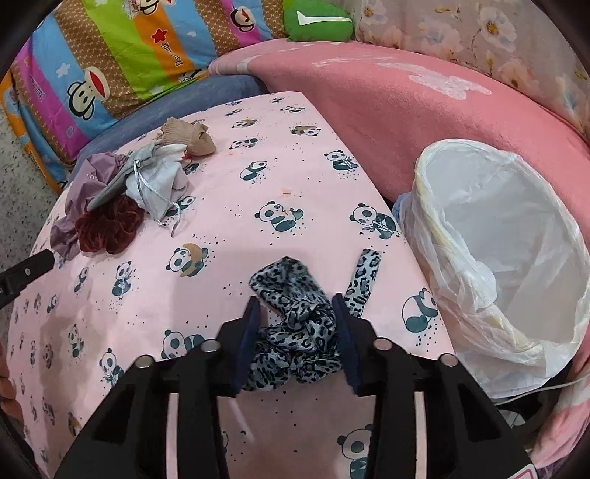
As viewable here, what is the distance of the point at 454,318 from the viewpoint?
108mm

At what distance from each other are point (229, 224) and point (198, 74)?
1020 mm

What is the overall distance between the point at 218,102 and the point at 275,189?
579mm

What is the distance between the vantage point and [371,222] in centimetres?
15.6

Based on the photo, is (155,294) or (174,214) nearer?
(155,294)

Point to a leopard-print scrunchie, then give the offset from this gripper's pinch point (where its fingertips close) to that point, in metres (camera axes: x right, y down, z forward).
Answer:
[295, 332], offset (-0.001, 0.003, -0.027)

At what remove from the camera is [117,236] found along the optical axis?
165 mm

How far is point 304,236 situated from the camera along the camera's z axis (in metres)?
0.156

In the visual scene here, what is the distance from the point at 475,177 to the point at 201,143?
0.336m

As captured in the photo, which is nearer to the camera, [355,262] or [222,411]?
[222,411]

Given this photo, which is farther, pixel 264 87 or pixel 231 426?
pixel 264 87

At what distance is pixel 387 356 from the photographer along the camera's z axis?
0.069 m

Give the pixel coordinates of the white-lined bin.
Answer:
(509, 265)

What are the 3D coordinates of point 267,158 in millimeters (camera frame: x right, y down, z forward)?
(-30, -93, 222)

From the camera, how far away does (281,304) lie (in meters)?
0.112

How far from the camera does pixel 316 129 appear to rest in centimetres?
24.9

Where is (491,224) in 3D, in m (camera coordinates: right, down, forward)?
(0.285, -0.035, 0.242)

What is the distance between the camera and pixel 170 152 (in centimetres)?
20.3

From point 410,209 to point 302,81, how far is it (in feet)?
1.438
